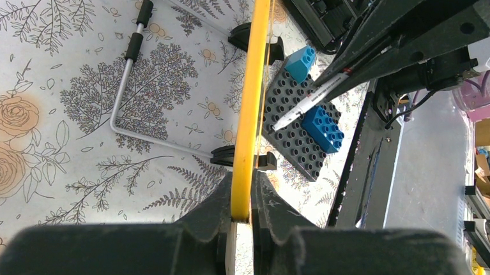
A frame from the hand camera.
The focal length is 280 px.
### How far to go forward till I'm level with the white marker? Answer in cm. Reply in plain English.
Depth-wise, along the approach, the white marker lies in front of the fingers by 9.7 cm.

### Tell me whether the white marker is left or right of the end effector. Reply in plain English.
To center on the white marker, the arm must translate right.

